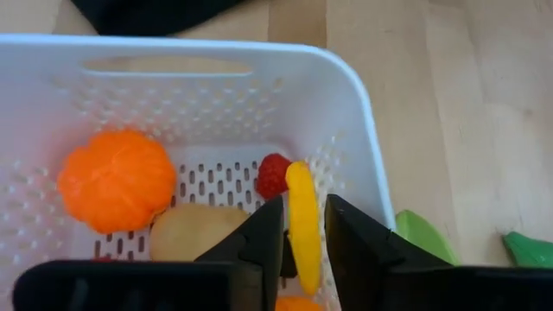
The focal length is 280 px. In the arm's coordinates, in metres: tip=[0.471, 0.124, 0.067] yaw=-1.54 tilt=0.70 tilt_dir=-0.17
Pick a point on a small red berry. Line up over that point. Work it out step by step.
Small red berry: pixel (272, 175)
Where the gripper would land: (290, 216)
Offset right in the picture ~ -0.006 m
Offset up in the picture ~ 0.025 m
Picture right, in the arm's axes = (cos(yaw), sin(yaw)) = (cos(-1.54), sin(-1.54)) = (0.031, -1.000)
Picture up, in the arm's axes = (-sin(yaw), cos(yaw)) = (1.000, 0.031)
Move = offset right * picture right + offset up * picture up = -0.006 * (0.031, -1.000) + 0.025 * (1.000, 0.031) = (0.025, 0.007) m
Target = tip + move = (0.471, 0.124) + (0.025, 0.007) = (0.496, 0.131) m
Length of the move = sqrt(0.025**2 + 0.007**2) = 0.026 m
Lined up before the move (within 0.02 m)? 0.026 >= 0.02, so no
